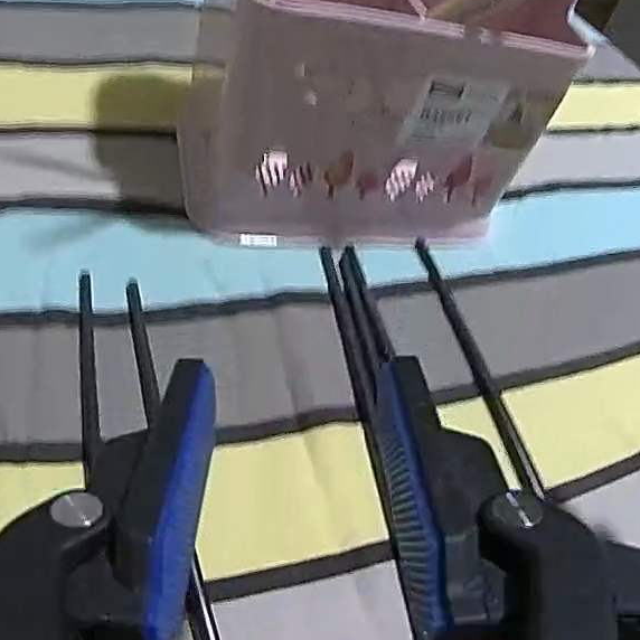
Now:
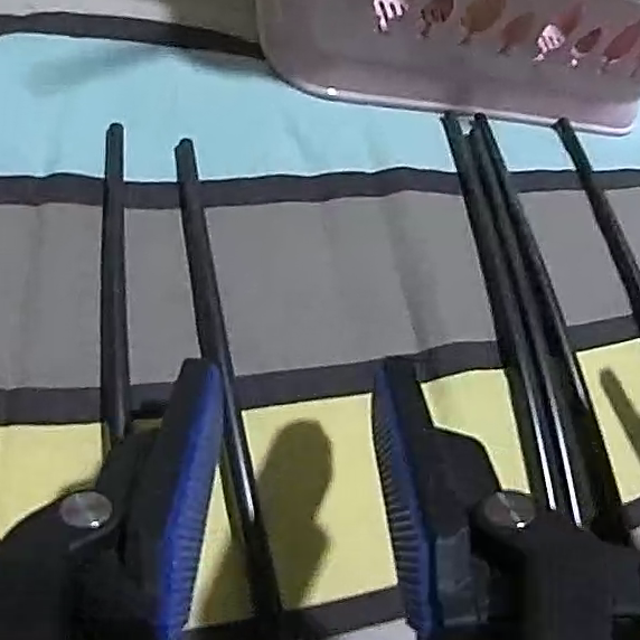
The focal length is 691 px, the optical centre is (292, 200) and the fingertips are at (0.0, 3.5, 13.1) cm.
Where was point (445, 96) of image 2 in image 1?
[324, 233]
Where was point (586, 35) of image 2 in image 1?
[424, 177]
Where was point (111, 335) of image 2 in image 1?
[87, 411]
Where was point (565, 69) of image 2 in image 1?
[416, 203]
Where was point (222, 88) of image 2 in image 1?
[157, 243]
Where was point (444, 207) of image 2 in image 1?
[318, 315]
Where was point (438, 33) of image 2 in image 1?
[308, 190]
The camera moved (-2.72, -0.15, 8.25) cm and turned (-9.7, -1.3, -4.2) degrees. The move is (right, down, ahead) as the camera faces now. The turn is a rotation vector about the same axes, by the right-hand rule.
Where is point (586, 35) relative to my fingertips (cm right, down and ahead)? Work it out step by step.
Same point in image 1: (424, 177)
Lens distortion: too large to triangulate
Depth by eye ≈ 19.5 cm
Right of the camera ≈ 9.1 cm
Down from the camera ≈ -5.1 cm
From the fingertips = (right, down, depth) - fingertips = (9.1, -5.1, 19.5) - (0.0, 3.5, 13.1) = (9.1, -8.6, 6.4) cm
Between the fingers? no
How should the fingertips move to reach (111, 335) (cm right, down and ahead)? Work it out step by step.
Same point in image 1: (87, 411)
Lens distortion: too large to triangulate
Depth by eye ≈ 14.1 cm
Right of the camera ≈ -3.8 cm
Down from the camera ≈ 2.9 cm
From the fingertips = (right, down, depth) - fingertips = (-3.8, 2.9, 14.1) - (0.0, 3.5, 13.1) = (-3.8, -0.6, 1.0) cm
Between the fingers? maybe
